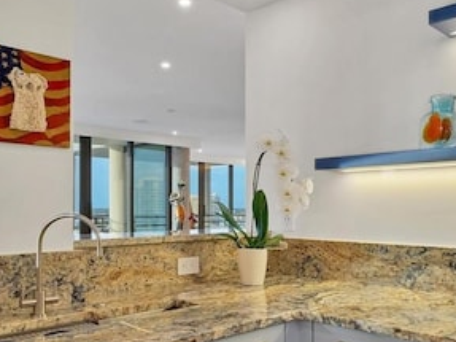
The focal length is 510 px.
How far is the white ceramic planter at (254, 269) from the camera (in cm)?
220.3
